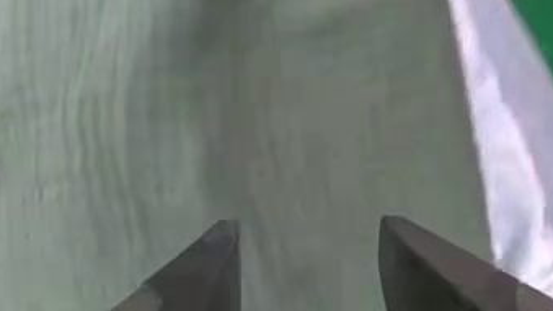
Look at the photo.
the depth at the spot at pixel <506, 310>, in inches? It's about 2.7 in away.
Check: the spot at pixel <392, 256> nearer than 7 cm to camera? No
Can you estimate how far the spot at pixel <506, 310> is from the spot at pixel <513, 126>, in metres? My estimate is 0.176 m.
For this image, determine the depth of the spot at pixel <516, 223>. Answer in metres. About 0.228 m from the camera.
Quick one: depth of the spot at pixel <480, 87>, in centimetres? Depth: 22.5 cm.
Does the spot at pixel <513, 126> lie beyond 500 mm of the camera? No
